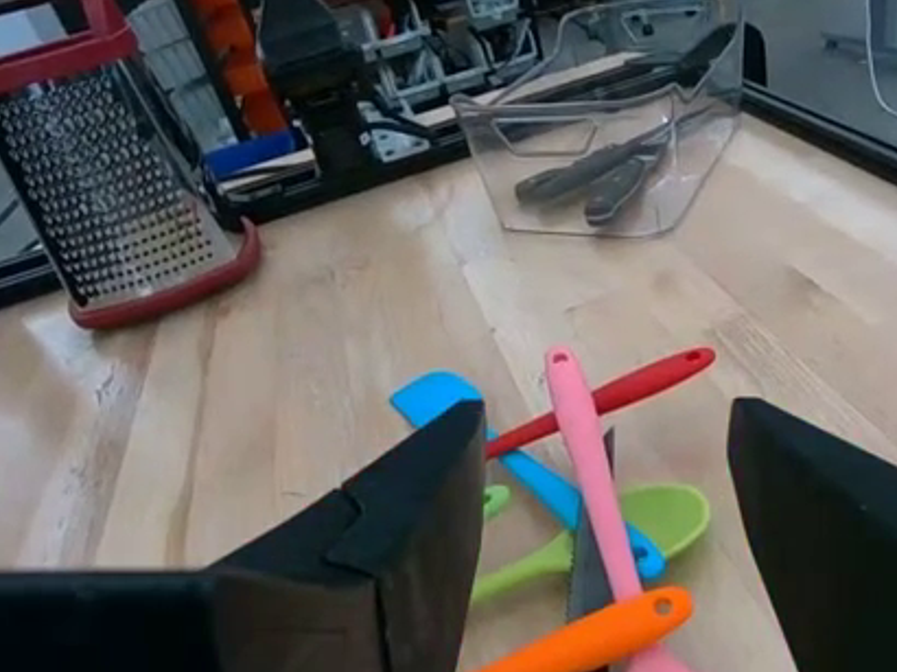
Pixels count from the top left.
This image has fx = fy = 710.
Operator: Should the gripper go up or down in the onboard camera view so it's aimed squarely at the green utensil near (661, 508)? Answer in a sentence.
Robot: The gripper, to aim squarely at the green utensil near (661, 508), must move in the image down.
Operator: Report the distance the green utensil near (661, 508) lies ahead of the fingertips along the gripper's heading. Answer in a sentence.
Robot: The approach depth from the fingertips to the green utensil near (661, 508) is about 15 centimeters.
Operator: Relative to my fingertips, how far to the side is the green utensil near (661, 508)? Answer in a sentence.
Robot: The side-to-side move that centers the gripper on the green utensil near (661, 508) is 4 centimeters to the right.
